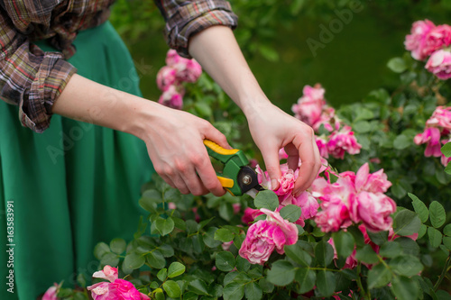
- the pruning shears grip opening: 0.05m
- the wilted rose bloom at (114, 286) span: 0.08m
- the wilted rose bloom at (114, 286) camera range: 0.80m
